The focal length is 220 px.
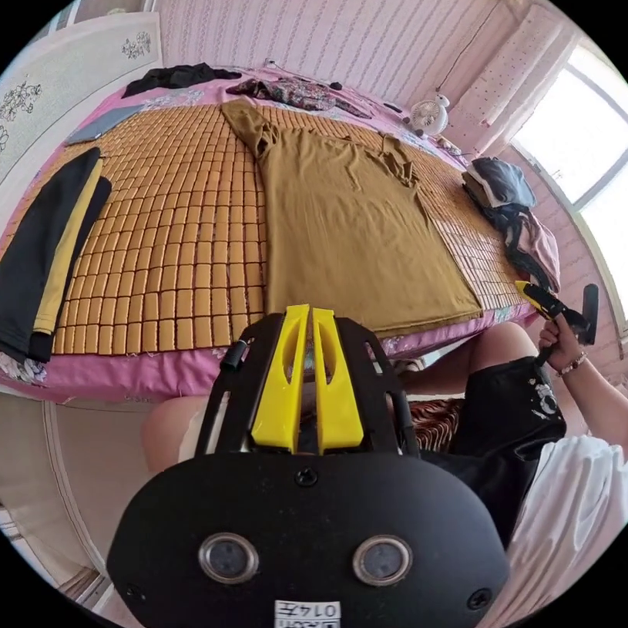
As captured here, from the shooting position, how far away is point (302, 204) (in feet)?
1.178

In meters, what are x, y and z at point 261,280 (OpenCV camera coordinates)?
(-0.071, -0.046, 0.288)

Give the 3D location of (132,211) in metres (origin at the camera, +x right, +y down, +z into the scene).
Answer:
(-0.305, -0.169, 0.262)

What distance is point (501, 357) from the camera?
0.346 m

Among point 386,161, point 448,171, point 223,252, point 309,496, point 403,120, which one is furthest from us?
point 403,120

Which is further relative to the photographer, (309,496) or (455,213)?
(455,213)

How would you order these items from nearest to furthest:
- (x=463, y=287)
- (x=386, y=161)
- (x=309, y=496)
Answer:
(x=309, y=496)
(x=463, y=287)
(x=386, y=161)

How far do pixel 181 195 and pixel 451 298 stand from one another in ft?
1.775

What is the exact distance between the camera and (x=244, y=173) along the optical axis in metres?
0.358

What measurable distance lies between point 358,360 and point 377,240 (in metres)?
0.352

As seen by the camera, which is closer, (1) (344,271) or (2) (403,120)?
(1) (344,271)

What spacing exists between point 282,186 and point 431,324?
375 millimetres

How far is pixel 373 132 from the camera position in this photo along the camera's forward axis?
67.0 cm

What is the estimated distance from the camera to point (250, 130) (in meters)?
0.395

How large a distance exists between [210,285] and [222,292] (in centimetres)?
2.0

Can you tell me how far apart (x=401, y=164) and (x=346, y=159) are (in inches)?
7.88

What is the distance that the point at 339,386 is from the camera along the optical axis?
0.078 meters

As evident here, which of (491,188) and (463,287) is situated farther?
(491,188)

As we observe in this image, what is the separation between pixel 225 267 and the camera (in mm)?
276

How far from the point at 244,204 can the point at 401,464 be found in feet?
1.254

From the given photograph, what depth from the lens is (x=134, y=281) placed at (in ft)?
0.757

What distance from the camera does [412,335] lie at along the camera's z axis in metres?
0.350

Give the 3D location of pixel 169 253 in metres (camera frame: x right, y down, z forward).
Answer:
(-0.201, -0.082, 0.255)
